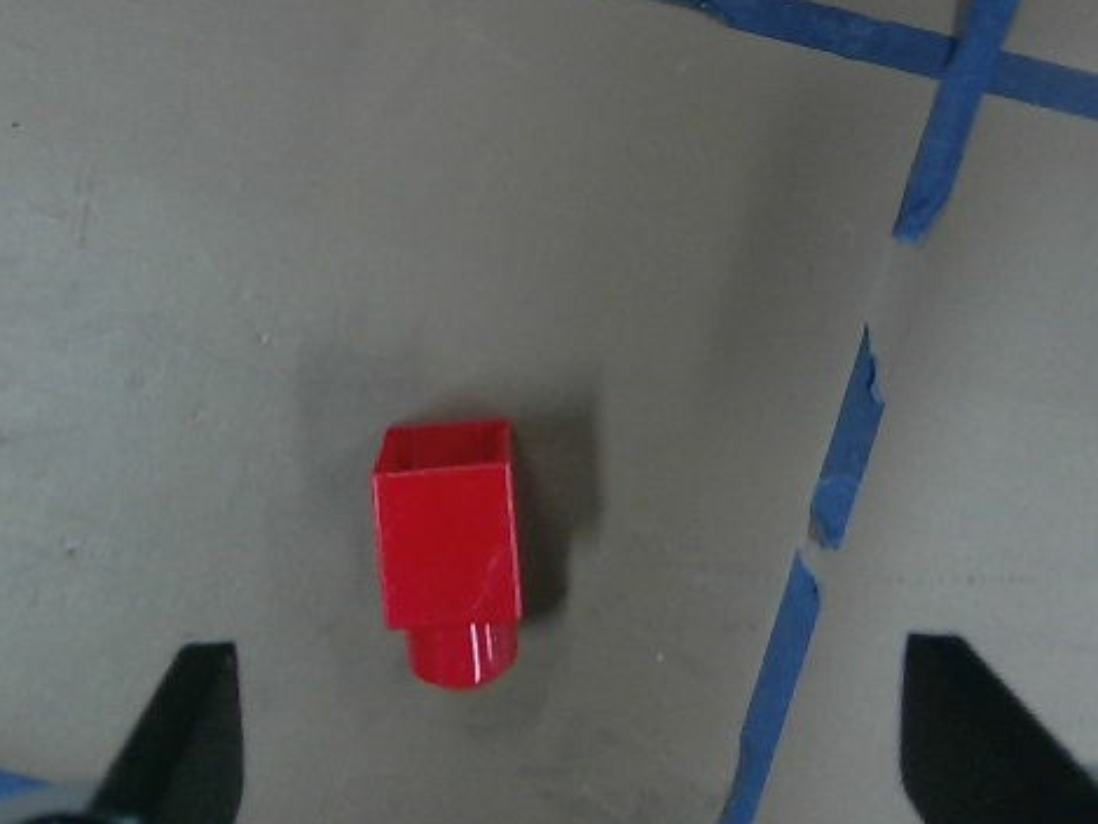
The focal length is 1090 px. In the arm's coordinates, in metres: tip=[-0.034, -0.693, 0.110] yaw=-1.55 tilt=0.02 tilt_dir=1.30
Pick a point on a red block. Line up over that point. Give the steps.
Red block: at (441, 483)
Spot straight below the gripper: (542, 459)
Error right in the picture ≈ -0.023 m
Error up in the picture ≈ 0.003 m
Picture right, in the arm's axes = (cos(yaw), sin(yaw)) = (cos(-1.55), sin(-1.55)) = (0.021, -1.000)
Picture up, in the arm's axes = (-sin(yaw), cos(yaw)) = (1.000, 0.021)
Move = error right × picture right + error up × picture up = -0.023 × (0.021, -1.000) + 0.003 × (1.000, 0.021) = (0.003, 0.023) m
Goal = tip + move = (-0.034, -0.693) + (0.003, 0.023) = (-0.031, -0.670) m
Distance to move = √(0.003² + 0.023²) = 0.023 m
Lined up already (within 0.02 m)? 0.023 ≥ 0.02, so no
